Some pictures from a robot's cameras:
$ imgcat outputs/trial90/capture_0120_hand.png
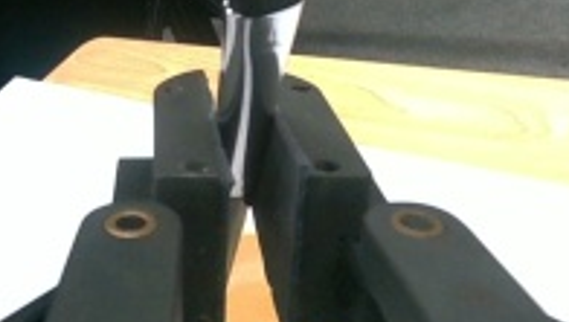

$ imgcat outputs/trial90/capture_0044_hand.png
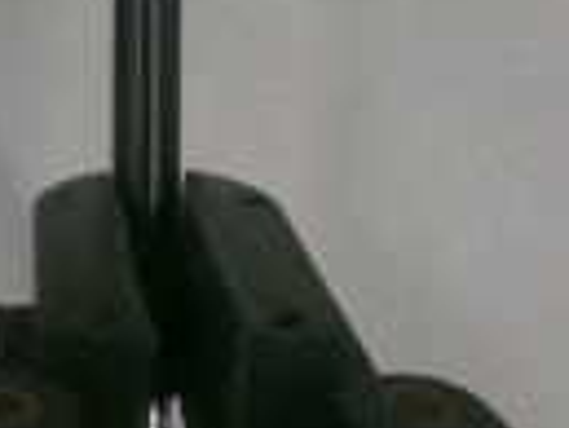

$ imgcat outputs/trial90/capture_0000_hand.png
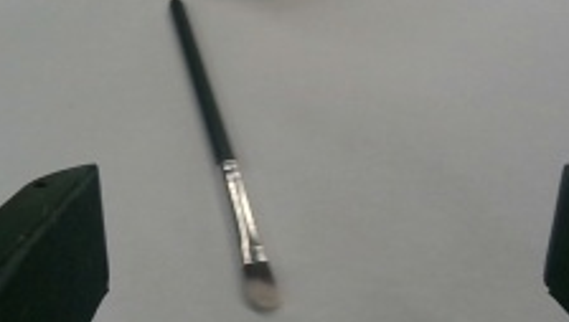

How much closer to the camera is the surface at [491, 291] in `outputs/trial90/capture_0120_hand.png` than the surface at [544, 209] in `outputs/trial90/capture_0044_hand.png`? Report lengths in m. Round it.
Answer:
0.11 metres
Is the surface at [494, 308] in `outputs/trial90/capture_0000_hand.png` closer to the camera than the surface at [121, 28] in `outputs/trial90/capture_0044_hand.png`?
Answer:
no
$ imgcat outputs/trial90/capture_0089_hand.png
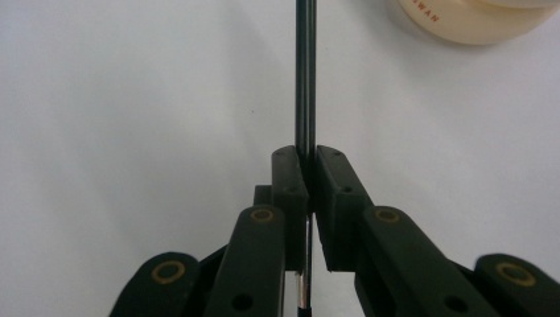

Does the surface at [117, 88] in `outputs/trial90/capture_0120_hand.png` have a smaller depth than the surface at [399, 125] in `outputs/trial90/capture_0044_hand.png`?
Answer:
no
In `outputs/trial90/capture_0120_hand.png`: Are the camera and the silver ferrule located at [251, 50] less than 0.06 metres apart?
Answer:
no
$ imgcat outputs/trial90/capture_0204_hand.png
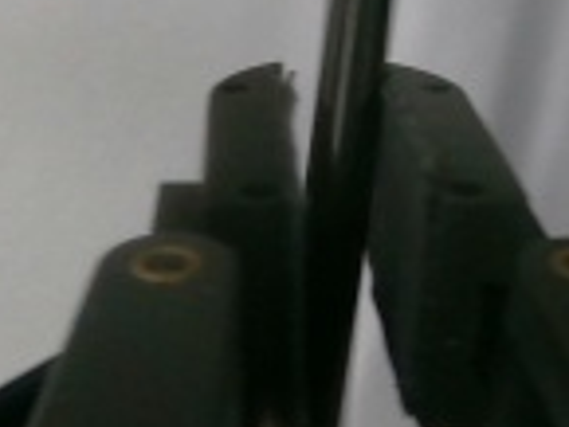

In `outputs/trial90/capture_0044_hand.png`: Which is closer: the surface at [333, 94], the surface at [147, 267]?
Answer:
the surface at [147, 267]
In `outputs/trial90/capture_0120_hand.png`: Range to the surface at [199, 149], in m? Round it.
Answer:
approximately 0.08 metres
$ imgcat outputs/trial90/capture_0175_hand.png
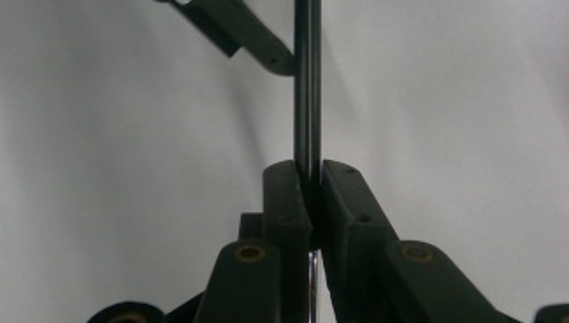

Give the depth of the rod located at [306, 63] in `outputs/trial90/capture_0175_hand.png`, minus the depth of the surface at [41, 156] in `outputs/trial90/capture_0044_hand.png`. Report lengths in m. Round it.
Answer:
-0.07 metres
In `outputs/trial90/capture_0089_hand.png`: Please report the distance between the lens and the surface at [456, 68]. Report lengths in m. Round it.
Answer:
approximately 0.17 metres
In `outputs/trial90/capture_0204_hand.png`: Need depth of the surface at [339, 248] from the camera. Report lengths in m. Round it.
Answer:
approximately 0.10 metres
